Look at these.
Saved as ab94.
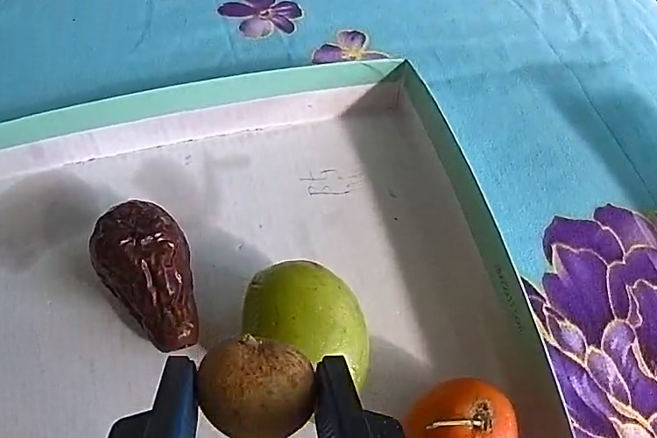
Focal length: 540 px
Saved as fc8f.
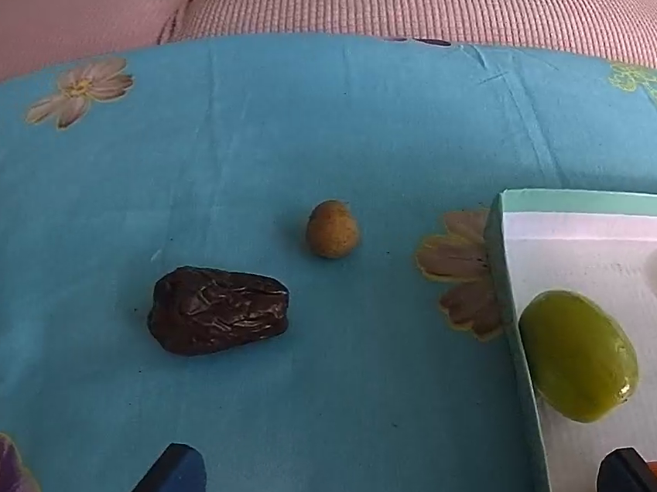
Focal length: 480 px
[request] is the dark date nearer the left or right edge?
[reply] left
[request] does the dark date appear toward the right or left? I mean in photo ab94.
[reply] left
